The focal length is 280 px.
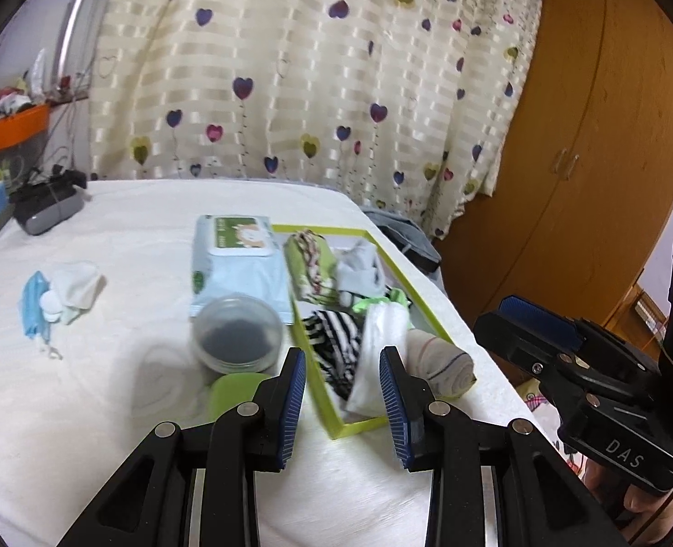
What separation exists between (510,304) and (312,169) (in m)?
0.758

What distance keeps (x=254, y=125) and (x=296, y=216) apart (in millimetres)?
363

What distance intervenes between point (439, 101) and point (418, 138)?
15.7 cm

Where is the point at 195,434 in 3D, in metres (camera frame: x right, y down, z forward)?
(-0.043, 0.048, 0.066)

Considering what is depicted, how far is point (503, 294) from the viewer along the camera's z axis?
91.4cm

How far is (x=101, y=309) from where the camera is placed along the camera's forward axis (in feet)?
0.715

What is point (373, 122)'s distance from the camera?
0.812 meters

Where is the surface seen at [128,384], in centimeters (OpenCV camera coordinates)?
(-17.6, 9.2, 17.5)

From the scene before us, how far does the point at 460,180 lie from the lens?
92.0 centimetres

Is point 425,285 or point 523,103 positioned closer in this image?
point 425,285

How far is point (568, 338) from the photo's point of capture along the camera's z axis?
119 millimetres

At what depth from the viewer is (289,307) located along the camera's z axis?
0.254 meters

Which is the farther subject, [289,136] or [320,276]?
[289,136]

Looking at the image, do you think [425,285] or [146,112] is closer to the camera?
[425,285]

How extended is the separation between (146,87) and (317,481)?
2.531 ft

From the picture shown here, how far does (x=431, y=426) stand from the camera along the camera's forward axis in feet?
0.230

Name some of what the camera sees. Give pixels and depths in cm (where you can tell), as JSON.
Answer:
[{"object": "clear round tub", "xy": [236, 334]}, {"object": "green lid", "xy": [233, 391], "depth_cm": 15.2}, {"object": "shallow green-rimmed box", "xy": [354, 426], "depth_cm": 18.5}, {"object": "rolled beige sock", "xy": [441, 367], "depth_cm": 20.5}, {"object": "wooden wardrobe", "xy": [569, 154]}, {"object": "white folded cloth", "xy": [384, 328], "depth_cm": 24.0}]

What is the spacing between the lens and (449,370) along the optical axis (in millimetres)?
201
